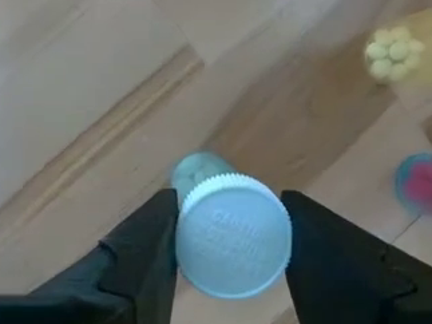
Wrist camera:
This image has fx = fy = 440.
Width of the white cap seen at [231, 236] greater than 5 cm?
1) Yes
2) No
2
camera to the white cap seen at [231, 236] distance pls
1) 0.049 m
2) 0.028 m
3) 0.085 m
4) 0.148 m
3
